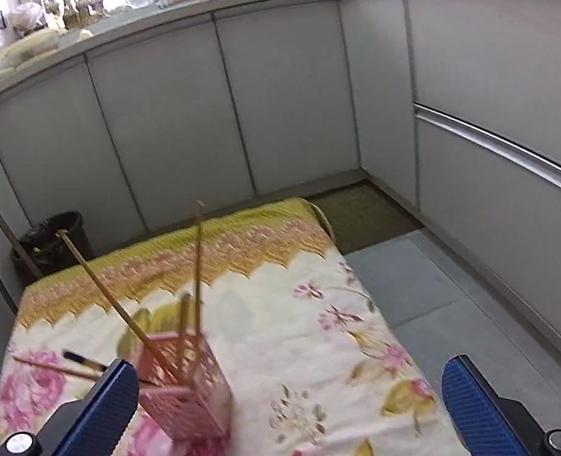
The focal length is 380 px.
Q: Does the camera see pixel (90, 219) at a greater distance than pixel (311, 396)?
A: Yes.
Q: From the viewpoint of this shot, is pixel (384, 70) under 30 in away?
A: No.
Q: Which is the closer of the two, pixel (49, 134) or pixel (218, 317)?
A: Pixel (218, 317).
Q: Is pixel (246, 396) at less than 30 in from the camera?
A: Yes.
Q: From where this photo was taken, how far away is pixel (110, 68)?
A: 39.0 in.
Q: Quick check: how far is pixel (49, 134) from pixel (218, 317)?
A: 36.4 in.
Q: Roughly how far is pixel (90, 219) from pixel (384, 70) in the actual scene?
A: 41.5 in.
